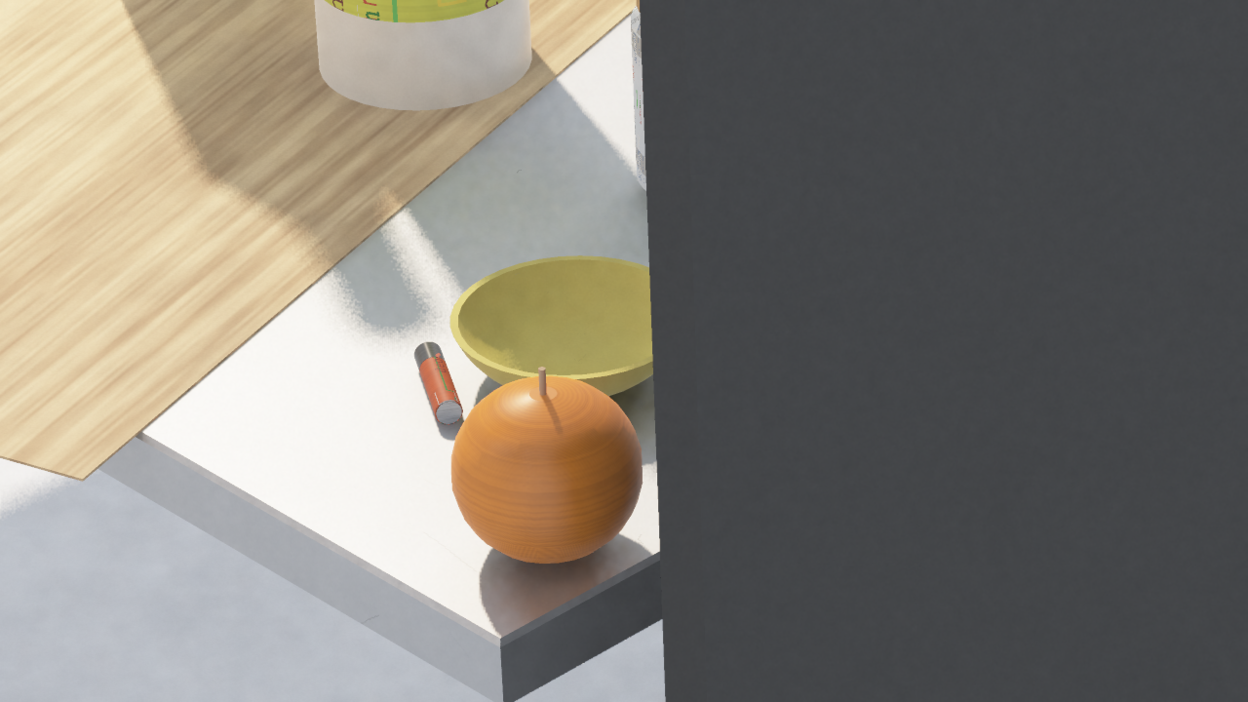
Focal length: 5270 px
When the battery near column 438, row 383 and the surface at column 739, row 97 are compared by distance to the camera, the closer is the surface at column 739, row 97.
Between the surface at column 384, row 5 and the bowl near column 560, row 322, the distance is 0.20 meters.
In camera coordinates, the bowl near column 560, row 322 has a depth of 1.98 meters.
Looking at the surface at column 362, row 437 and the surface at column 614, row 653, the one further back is the surface at column 614, row 653.
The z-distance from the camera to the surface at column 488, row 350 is 1.95 meters.
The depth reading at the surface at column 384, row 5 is 2.11 meters.
